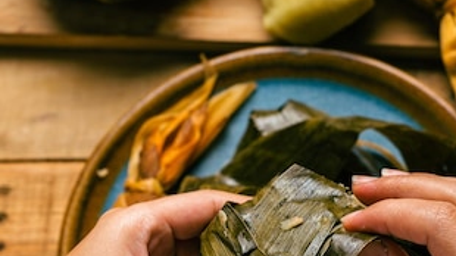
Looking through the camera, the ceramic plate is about 869 millimetres away.
